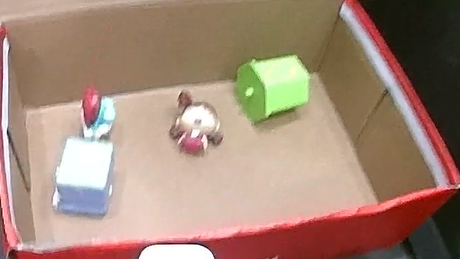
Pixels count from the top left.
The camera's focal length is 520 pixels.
left or right: which way does the shoebox @ x=318, y=231 go to reach the brown round-headed figurine @ x=195, y=129?
left
Check this for me: is the green cube @ x=273, y=88 narrower than 20 centimetres?
yes
Given the location of the brown round-headed figurine @ x=195, y=129, what camera-frame translation (left/right, up/down, forward/back) would bring the green cube @ x=273, y=88 to it? Roughly is fine.
7 centimetres left, 4 centimetres down, 0 centimetres forward
In the picture, would the pale blue block toy @ x=83, y=180 be moved right or left to get to the green cube @ x=273, y=88?
right
The shoebox @ x=318, y=231 is staying where it is; to get the green cube @ x=273, y=88 there, must it go farther from the camera or closer to it?
closer
In this photo, would you say the pale blue block toy @ x=83, y=180 is down or up from the green cube @ x=273, y=88?
down
Looking from the brown round-headed figurine @ x=195, y=129 in the image, is the shoebox @ x=318, y=231 up or down?
down
